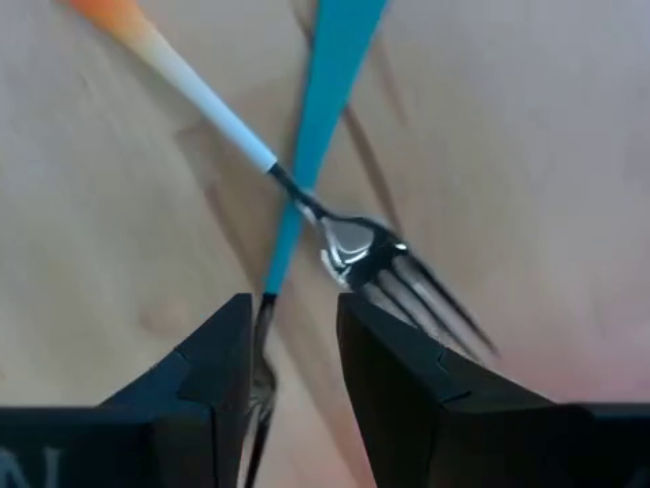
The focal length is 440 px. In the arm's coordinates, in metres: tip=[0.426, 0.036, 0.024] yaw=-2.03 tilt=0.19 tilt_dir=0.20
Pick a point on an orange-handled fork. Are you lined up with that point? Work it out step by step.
Orange-handled fork: at (240, 136)
Going straight down, the gripper lands at: (307, 287)
Offset right in the image ≈ -0.020 m
Offset up in the image ≈ 0.045 m
Image right, in the arm's axes = (cos(yaw), sin(yaw)) = (cos(-2.03), sin(-2.03)) = (-0.443, -0.896)
Image up, in the arm's axes = (-sin(yaw), cos(yaw)) = (0.896, -0.443)
Move = offset right × image right + offset up × image up = -0.020 × (-0.443, -0.896) + 0.045 × (0.896, -0.443) = (0.049, -0.002) m
Target = tip + move = (0.426, 0.036) + (0.049, -0.002) = (0.475, 0.034) m
Distance to move = √(0.049² + (-0.002)²) = 0.049 m
Lined up (within 0.02 m)? 0.049 ≥ 0.02, so no
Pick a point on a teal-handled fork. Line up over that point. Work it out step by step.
Teal-handled fork: at (309, 129)
Going straight down, the gripper lands at: (307, 287)
Offset right in the image ≈ -0.001 m
Offset up in the image ≈ 0.047 m
Image right, in the arm's axes = (cos(yaw), sin(yaw)) = (cos(-2.03), sin(-2.03)) = (-0.443, -0.896)
Image up, in the arm's axes = (-sin(yaw), cos(yaw)) = (0.896, -0.443)
Move = offset right × image right + offset up × image up = -0.001 × (-0.443, -0.896) + 0.047 × (0.896, -0.443) = (0.043, -0.020) m
Target = tip + move = (0.426, 0.036) + (0.043, -0.020) = (0.469, 0.016) m
Distance to move = √(0.043² + (-0.020)²) = 0.047 m
Lined up to begin with (within 0.02 m)? 0.047 ≥ 0.02, so no
